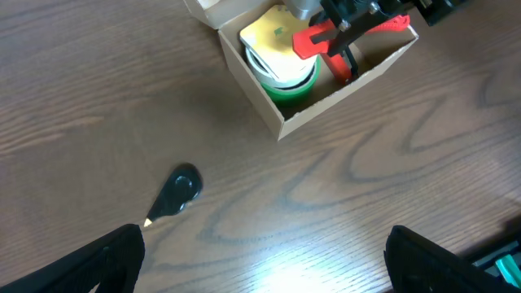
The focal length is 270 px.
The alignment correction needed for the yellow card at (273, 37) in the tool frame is 1.3 centimeters to the right and 5.2 centimeters up.
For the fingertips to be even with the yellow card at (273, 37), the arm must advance 26.1 centimeters.
